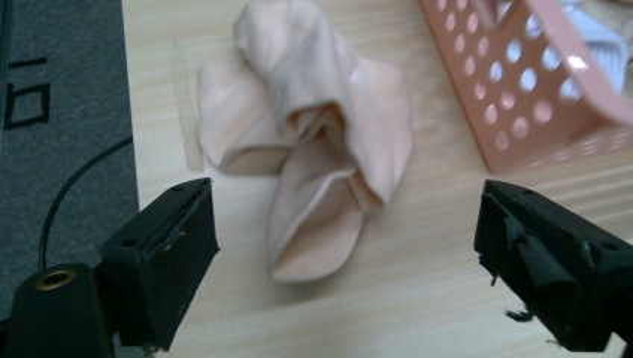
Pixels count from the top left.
I want to know how far point (239,90) is from the camera. [mm] Number only. Answer: 194
At what distance from the camera does the crumpled peach cloth at pixel (314,126) appear in mm? Number only. Answer: 154
Which one is less deep in the scene, point (211,75) or point (63,87)? Answer: point (211,75)
